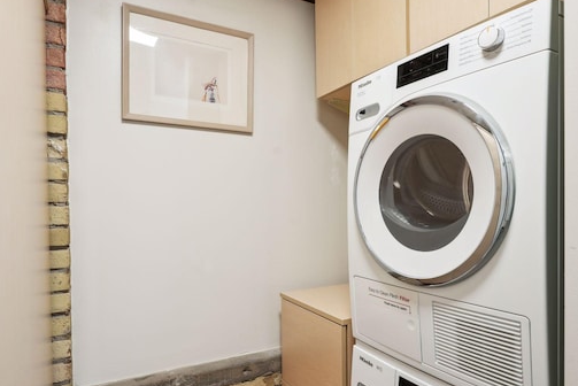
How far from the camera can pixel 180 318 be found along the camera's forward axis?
1591 millimetres

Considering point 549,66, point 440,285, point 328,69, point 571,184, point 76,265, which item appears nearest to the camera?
point 571,184

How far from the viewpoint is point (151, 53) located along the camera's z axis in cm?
152

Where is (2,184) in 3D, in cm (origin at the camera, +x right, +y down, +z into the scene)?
(-43, -1, 54)

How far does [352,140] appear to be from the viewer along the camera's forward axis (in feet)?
4.32

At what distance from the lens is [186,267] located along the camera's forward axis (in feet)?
5.26

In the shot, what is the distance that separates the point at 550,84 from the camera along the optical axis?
785 millimetres

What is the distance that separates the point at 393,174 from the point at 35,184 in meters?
1.05

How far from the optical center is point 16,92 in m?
0.68

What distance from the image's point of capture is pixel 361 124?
1274 millimetres

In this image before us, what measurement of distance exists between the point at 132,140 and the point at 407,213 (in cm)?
113

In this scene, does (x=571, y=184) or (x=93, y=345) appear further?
(x=93, y=345)

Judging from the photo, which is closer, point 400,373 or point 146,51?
point 400,373

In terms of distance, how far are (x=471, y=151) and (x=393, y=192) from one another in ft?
1.11

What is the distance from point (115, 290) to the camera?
147 cm

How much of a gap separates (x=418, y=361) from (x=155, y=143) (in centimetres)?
128

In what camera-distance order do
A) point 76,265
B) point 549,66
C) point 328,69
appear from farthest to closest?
point 328,69 > point 76,265 > point 549,66

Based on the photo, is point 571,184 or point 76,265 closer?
point 571,184

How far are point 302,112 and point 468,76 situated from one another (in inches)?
40.9

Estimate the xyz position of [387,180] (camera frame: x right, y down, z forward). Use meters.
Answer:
(0.33, -0.04, 1.21)

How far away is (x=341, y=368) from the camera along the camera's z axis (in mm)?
1329

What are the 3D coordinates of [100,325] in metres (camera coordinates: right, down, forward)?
(-0.75, 0.53, 1.44)

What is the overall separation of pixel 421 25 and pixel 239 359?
1580mm
